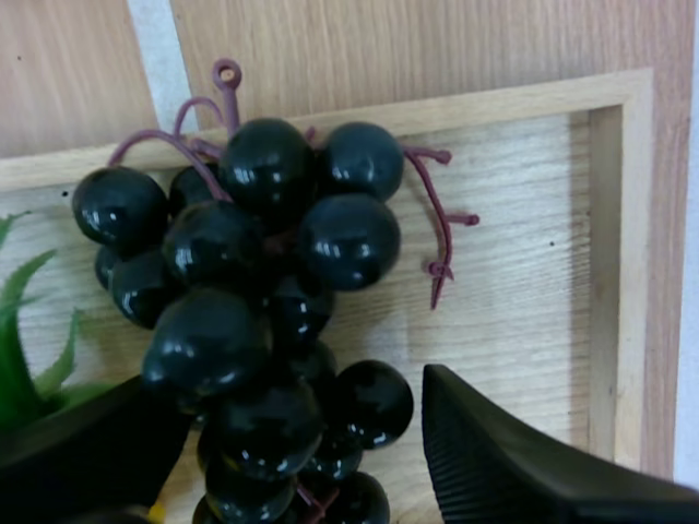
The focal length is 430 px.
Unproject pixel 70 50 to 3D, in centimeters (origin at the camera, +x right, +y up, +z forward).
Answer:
(-8.5, 6.4, 12.6)

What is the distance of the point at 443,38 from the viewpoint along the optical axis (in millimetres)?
126

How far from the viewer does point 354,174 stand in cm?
9.1

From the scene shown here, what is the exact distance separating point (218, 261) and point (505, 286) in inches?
3.68

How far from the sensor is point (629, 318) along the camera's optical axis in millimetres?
124

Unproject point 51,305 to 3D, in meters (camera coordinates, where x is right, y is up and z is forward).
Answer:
(-0.099, -0.013, 0.138)

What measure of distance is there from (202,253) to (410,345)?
83mm

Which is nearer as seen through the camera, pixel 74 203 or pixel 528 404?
pixel 74 203

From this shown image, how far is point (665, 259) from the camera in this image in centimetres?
14.5

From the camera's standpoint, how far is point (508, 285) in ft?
0.452

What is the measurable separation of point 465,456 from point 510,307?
0.068 meters

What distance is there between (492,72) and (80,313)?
15.2 centimetres

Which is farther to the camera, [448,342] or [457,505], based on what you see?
[448,342]

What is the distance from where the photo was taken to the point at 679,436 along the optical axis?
0.535 ft

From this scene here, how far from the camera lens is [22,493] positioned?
0.200 ft

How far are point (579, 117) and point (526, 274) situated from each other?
0.049m

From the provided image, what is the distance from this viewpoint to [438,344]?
0.143 m

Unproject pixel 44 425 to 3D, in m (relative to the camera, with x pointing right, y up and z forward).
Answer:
(-0.055, -0.029, 0.075)

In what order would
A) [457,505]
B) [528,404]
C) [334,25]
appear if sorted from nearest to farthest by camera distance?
[457,505] → [334,25] → [528,404]

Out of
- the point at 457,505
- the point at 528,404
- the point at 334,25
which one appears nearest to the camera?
the point at 457,505

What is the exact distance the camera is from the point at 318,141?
11.5 centimetres

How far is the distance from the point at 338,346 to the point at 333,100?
0.079 m

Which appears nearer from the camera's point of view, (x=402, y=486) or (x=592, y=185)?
(x=592, y=185)
